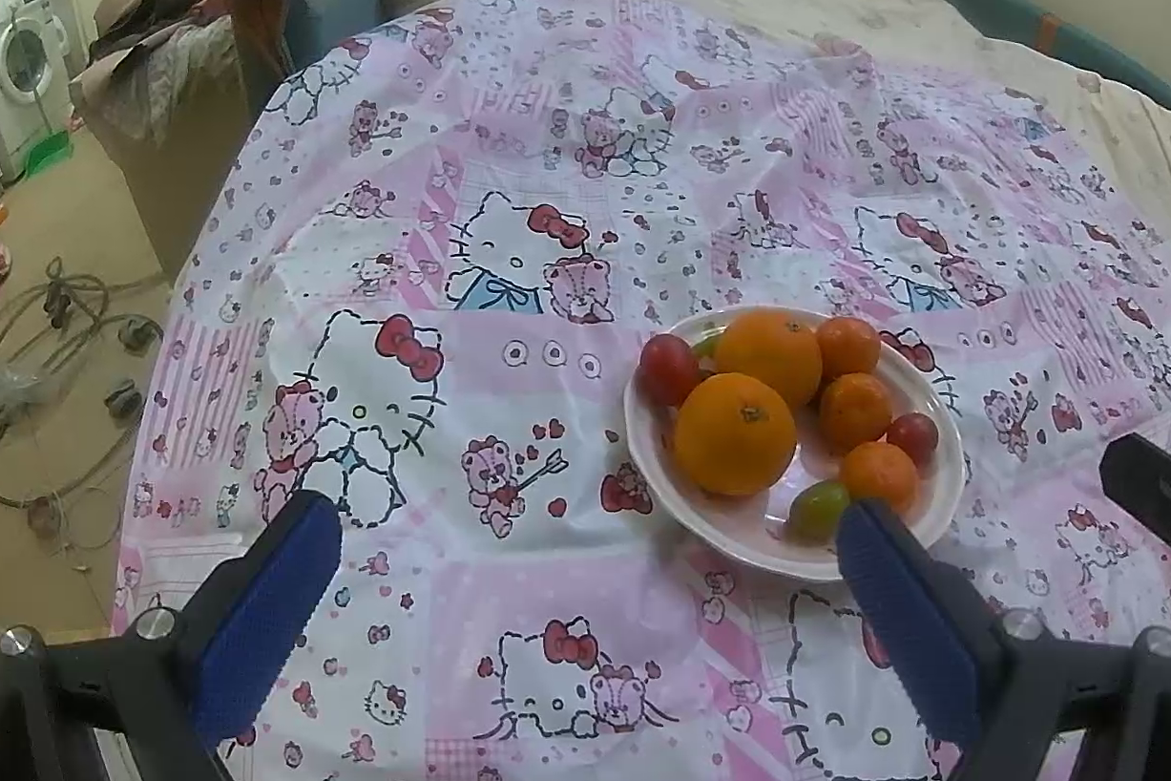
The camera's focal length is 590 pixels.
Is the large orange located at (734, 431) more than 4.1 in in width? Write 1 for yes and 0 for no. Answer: 0
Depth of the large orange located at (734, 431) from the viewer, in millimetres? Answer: Around 266 mm.
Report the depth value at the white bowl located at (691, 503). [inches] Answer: About 10.8 in from the camera.
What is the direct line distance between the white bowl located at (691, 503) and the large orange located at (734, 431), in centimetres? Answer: Looks like 4.2 cm.
